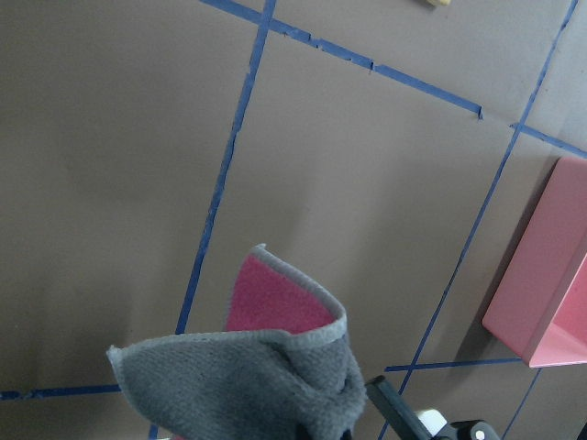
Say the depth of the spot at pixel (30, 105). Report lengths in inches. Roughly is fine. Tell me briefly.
From where the picture was taken, the spot at pixel (30, 105) is about 13 in away.

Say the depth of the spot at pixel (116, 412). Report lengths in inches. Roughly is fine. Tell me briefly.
From where the picture was taken, the spot at pixel (116, 412) is about 18 in away.

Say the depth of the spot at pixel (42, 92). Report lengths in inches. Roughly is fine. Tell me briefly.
From where the picture was taken, the spot at pixel (42, 92) is about 13 in away.

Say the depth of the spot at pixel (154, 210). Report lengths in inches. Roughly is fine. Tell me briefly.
From where the picture was taken, the spot at pixel (154, 210) is about 16 in away.

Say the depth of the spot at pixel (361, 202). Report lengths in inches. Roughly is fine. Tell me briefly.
From where the picture was taken, the spot at pixel (361, 202) is about 20 in away.

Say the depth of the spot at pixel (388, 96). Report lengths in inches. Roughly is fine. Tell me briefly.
From where the picture was taken, the spot at pixel (388, 96) is about 18 in away.

